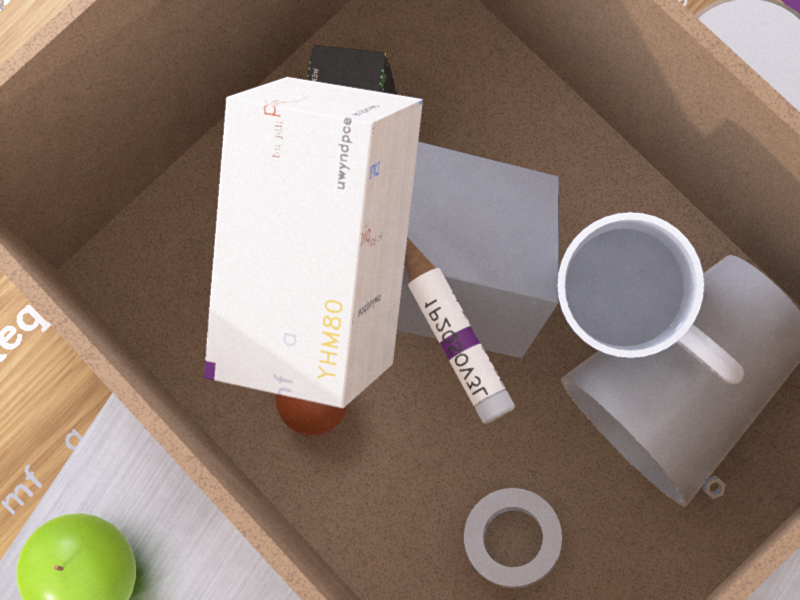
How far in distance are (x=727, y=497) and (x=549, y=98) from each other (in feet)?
0.809

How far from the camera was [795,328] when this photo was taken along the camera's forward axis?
88.4 centimetres

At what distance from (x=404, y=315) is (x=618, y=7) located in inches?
7.23

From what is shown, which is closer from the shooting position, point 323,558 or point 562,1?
point 562,1

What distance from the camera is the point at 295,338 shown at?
2.531 ft

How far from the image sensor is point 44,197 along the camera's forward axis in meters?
0.917

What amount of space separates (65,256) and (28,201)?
9.3cm

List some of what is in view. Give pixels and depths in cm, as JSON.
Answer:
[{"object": "cup", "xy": [687, 391], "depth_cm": 86.7}, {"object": "mug", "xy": [638, 291], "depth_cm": 87.7}]

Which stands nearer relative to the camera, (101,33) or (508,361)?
(101,33)

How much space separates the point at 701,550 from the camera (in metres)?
0.934

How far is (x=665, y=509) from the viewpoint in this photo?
940 mm

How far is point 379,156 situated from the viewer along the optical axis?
2.476 ft

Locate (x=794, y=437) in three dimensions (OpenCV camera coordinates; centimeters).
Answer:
(21.3, 7.4, 94.3)

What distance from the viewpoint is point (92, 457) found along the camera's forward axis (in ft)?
3.212

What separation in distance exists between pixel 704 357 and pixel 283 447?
0.273 metres

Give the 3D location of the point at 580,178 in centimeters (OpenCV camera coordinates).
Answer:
(10.2, -6.9, 98.5)

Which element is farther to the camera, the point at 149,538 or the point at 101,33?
the point at 149,538

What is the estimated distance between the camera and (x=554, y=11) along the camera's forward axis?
0.910m
